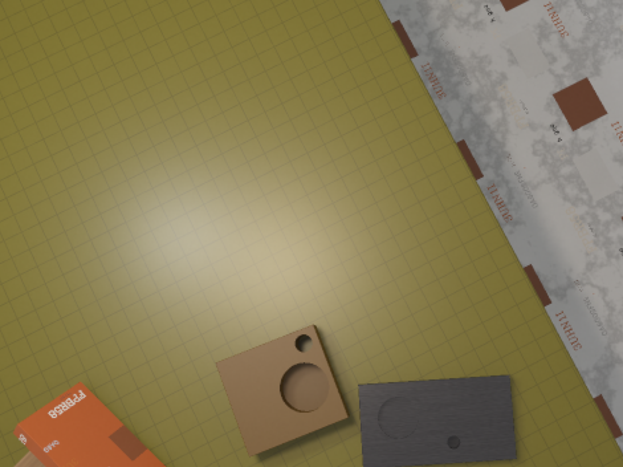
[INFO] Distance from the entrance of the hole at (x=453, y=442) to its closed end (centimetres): 1.2
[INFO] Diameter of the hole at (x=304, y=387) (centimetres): 4.7
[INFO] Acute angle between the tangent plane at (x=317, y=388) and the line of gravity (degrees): 90
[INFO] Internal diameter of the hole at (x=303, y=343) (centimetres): 1.7
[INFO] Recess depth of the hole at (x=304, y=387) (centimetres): 2.3
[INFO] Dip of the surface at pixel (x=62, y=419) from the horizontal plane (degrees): 49
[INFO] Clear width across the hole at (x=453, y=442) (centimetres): 1.3
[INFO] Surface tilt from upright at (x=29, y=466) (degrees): 90
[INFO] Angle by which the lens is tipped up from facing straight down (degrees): 10
